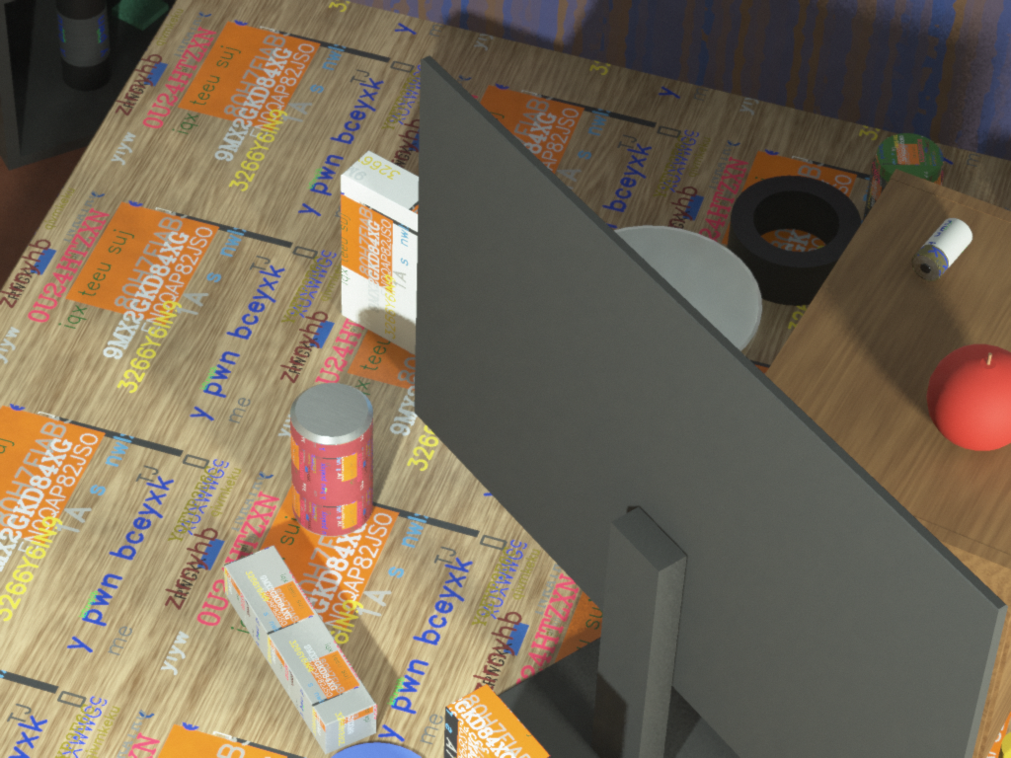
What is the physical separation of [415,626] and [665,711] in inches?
10.35

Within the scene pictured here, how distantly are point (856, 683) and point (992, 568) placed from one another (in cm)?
21.8

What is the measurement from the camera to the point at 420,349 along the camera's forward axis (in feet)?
8.169

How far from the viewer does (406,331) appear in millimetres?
2752

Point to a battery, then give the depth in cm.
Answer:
(942, 249), 248.7 cm

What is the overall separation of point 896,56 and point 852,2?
6.9cm

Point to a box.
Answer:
[380,248]

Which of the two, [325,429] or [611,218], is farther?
[611,218]

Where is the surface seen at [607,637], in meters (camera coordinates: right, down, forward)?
(0.075, 0.190, 2.369)

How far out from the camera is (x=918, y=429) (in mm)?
2393

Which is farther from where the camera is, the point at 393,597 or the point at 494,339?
the point at 393,597

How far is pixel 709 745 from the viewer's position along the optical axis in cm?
248.5

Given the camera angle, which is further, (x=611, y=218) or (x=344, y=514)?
(x=611, y=218)

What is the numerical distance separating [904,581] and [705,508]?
0.217 metres

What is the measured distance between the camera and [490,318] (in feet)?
7.753

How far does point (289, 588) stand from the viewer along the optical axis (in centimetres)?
254.0

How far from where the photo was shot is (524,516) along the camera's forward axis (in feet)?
8.081

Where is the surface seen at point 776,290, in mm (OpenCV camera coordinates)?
(237, -77, 2811)

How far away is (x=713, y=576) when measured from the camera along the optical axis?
2.246 metres
